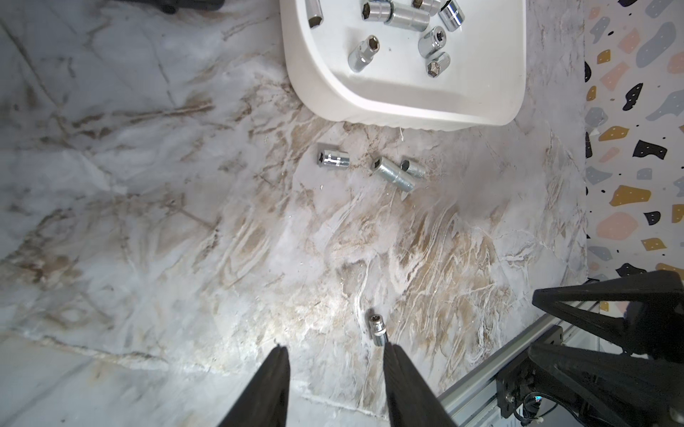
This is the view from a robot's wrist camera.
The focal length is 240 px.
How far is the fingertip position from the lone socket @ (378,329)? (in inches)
6.0
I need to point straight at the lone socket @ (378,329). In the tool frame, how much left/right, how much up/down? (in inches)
right 1.5 and down 4.1
